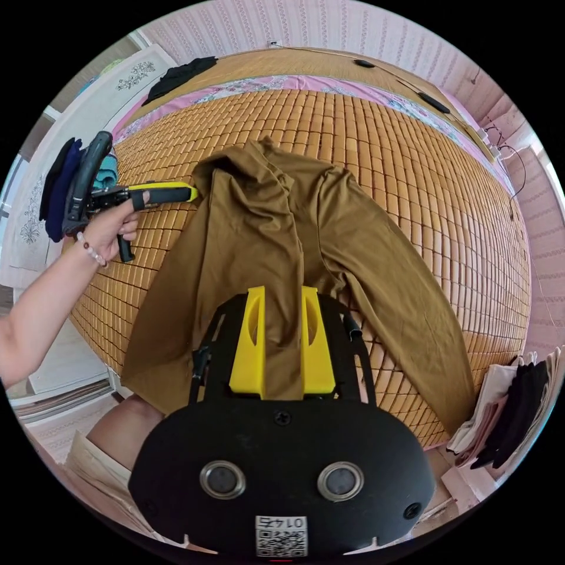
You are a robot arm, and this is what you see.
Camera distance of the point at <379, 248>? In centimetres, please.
21.1
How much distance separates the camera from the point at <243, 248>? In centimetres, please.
23.0
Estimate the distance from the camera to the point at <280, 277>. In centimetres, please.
22.2
